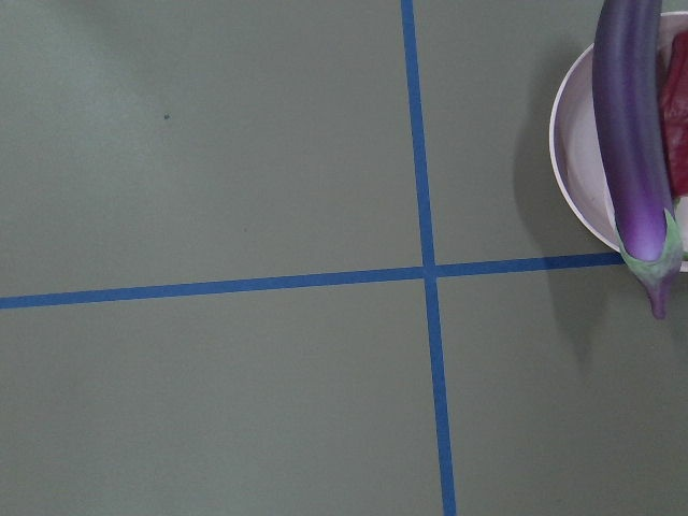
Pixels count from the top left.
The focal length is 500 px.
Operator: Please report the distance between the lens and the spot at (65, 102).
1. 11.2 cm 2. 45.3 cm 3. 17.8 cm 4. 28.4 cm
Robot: 2
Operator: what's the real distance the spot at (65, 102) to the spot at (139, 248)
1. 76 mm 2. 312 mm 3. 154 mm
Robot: 3
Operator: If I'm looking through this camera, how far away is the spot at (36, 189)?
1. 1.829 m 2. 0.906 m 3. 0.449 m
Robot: 3
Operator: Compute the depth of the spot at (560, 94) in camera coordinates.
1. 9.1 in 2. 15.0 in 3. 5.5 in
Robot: 2
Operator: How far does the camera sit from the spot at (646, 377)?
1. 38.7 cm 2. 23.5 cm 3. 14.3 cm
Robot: 1
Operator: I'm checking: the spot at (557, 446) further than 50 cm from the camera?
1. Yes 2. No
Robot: 2
